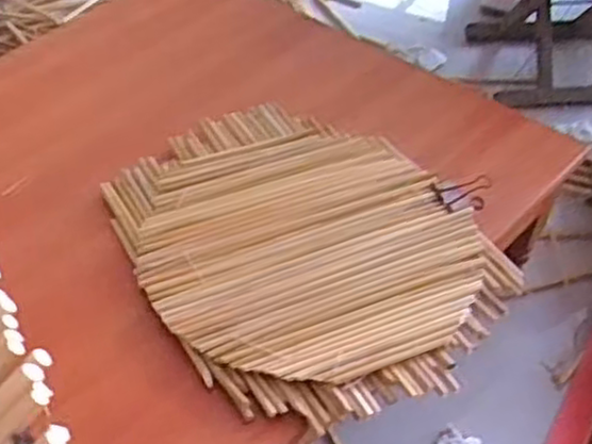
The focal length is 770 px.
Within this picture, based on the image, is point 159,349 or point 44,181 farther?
point 44,181

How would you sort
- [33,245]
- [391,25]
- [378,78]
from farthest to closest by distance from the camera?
[391,25]
[378,78]
[33,245]

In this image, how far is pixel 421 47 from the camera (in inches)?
57.01

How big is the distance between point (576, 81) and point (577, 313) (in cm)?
52.0

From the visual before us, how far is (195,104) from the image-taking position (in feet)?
3.286

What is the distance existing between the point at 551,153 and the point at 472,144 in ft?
0.297

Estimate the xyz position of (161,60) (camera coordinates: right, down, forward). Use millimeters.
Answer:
(-183, -215, 1073)

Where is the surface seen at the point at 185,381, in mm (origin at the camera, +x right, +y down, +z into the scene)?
(-104, 150, 712)

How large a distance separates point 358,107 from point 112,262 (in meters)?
0.370

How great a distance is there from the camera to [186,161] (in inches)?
35.07

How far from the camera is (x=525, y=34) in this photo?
140.6 cm

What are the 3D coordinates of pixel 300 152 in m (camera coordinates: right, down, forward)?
(0.004, -0.074, 0.874)

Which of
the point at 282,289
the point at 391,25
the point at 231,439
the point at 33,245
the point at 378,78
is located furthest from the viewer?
the point at 391,25

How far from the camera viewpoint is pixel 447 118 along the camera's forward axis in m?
0.973

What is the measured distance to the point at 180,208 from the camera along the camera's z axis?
2.733 feet

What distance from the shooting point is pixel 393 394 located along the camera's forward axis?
2.279 feet

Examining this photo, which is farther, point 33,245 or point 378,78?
point 378,78

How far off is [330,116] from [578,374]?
0.437 meters

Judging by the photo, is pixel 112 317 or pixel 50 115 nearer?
pixel 112 317

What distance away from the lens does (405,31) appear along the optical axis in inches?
59.75

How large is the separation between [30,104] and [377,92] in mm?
452

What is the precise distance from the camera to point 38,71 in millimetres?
1085

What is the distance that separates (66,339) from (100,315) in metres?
0.042
